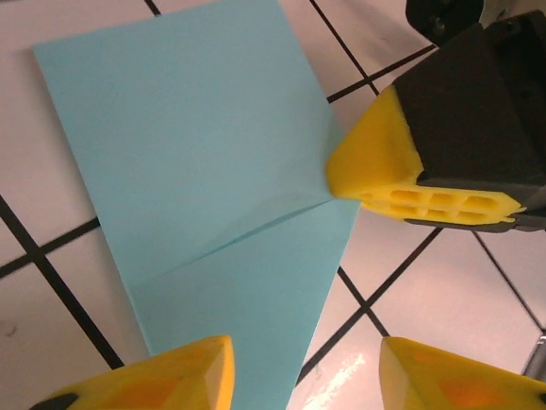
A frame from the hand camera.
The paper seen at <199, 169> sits 10.3 centimetres from the gripper's fingertips.
